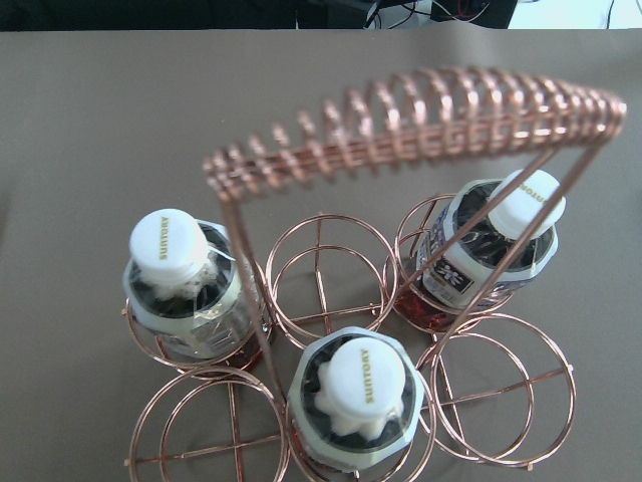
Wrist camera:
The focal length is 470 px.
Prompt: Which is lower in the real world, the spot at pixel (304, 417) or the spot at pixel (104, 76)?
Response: The spot at pixel (104, 76)

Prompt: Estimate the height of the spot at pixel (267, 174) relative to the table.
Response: ~0.314 m

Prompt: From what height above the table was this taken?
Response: ~0.398 m

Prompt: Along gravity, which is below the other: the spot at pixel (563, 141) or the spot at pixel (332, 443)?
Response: The spot at pixel (332, 443)

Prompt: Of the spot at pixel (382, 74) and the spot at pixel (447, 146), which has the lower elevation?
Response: The spot at pixel (382, 74)

